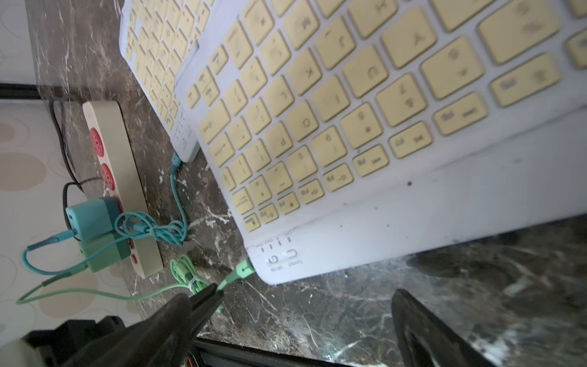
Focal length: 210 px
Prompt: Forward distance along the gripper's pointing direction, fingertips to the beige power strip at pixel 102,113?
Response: 20.7 cm

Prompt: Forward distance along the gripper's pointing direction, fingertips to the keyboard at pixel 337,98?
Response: 2.9 cm

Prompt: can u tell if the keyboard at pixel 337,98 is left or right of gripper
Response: Right

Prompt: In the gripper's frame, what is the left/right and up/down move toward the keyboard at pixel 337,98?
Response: Right: 1.8 cm / up: 7.9 cm

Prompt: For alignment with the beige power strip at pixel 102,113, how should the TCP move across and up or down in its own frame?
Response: Left: 24.6 cm / up: 4.4 cm

